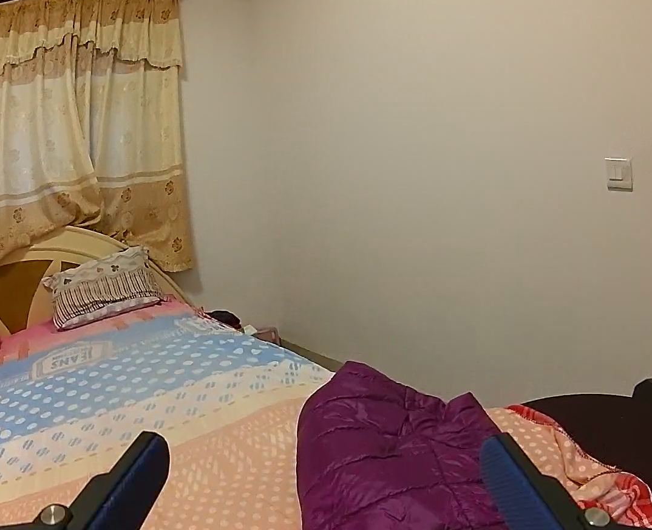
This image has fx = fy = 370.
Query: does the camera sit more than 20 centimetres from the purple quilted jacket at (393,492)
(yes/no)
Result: Yes.
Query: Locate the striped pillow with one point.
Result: (102,285)
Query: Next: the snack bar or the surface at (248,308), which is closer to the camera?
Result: Not in the image.
